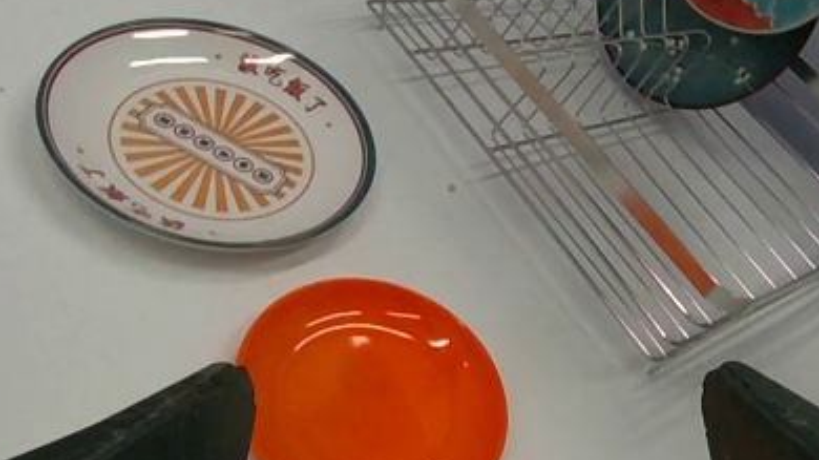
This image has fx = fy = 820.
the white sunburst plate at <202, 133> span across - 197 millimetres
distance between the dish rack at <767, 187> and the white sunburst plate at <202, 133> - 499 millimetres
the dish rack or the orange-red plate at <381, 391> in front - the orange-red plate
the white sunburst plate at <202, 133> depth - 519 millimetres
